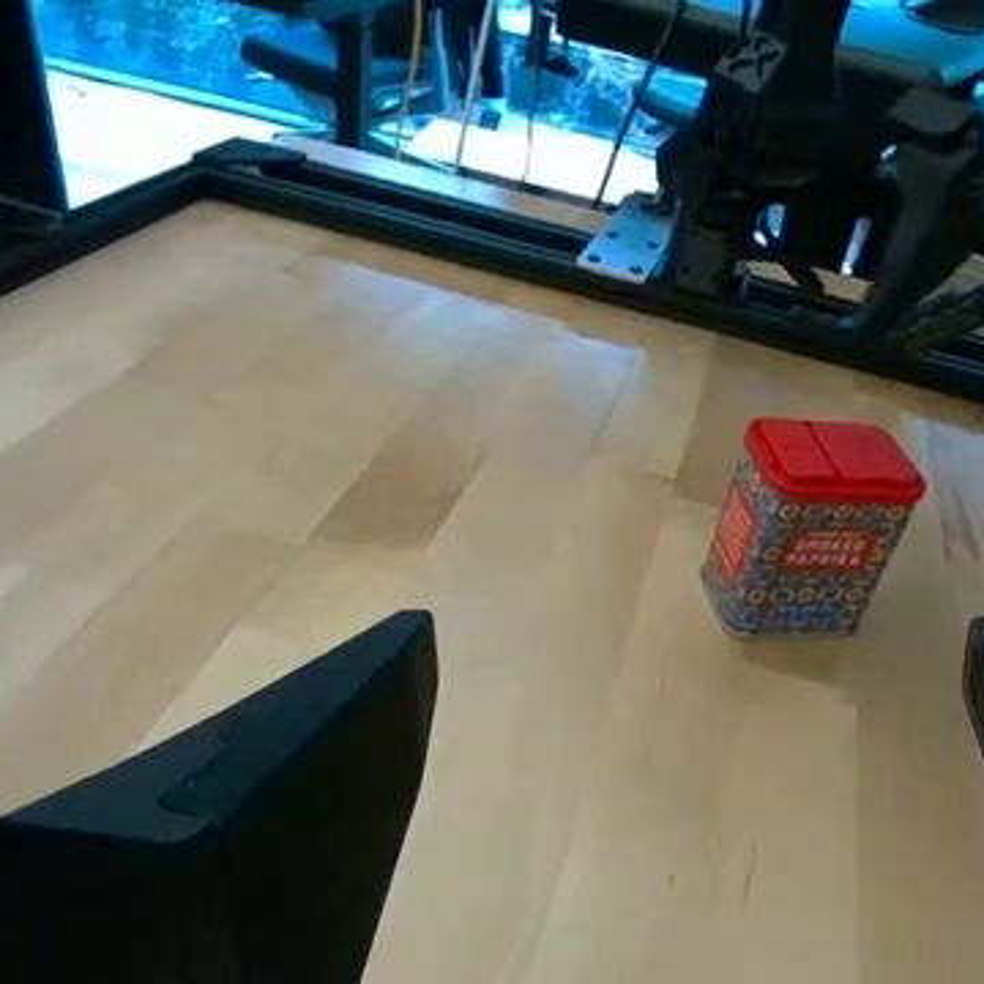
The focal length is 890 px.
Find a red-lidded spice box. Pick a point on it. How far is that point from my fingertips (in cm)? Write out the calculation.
Where the fingertips would meet: at (680, 656), depth ≈ 11.0 cm
Red-lidded spice box: at (824, 493), depth ≈ 32.6 cm
Forward = object depth - fingertip depth = 32.6 - 11.0 = 21.6 cm
Right of the fingertips ≈ 7.3 cm
Down from the fingertips ≈ -2.2 cm
Total distance = √(forward² + right² + down²) = √(21.6² + 7.3² + (-2.2)²) = 22.9 cm
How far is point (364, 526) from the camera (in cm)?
38.7
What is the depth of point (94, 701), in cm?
29.2
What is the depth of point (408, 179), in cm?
70.1
